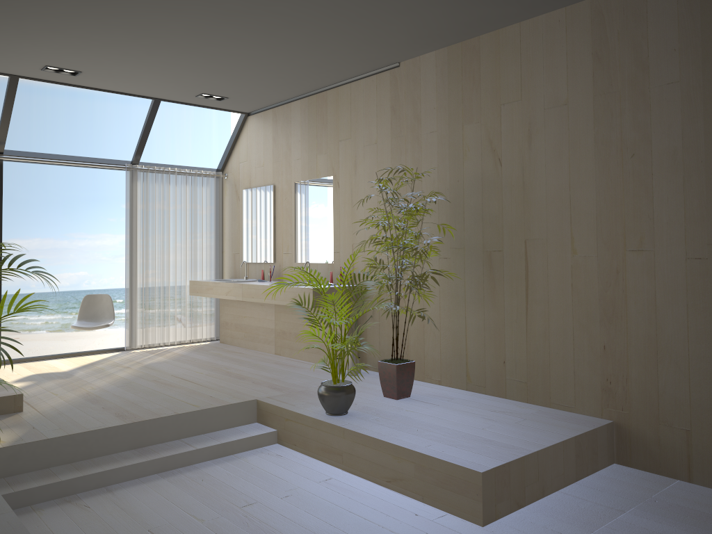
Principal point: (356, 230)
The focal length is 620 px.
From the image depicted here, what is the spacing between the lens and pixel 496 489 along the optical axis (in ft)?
10.1

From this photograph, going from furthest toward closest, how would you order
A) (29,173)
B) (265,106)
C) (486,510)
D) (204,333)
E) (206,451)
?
(29,173) > (204,333) > (265,106) > (206,451) > (486,510)

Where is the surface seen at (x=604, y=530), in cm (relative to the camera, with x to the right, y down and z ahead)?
(120, 145, 296)

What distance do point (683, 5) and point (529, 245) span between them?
5.80 ft

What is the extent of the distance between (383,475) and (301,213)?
11.3ft

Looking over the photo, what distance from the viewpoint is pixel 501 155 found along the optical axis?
4594mm

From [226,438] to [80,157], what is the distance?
156 inches

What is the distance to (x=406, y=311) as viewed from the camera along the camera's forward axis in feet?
15.2

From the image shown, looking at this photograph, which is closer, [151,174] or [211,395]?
[211,395]

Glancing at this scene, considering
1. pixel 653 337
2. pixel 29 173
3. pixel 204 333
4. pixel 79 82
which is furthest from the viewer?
pixel 29 173

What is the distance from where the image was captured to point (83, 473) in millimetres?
3537

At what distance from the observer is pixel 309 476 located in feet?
12.2

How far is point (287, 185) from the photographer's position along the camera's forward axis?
6699 millimetres

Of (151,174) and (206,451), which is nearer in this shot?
(206,451)

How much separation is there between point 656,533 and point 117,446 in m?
3.10

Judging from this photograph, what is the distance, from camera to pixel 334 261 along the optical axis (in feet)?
19.9

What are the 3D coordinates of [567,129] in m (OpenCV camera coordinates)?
(1.44, -0.68, 4.19)

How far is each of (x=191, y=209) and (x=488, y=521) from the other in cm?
537

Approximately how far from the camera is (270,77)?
5.85 m

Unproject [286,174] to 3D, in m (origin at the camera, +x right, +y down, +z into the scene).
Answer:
(-0.76, -0.61, 6.72)

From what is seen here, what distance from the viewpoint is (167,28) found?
456cm

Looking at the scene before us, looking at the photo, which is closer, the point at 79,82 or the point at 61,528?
the point at 61,528

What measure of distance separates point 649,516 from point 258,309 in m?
4.57
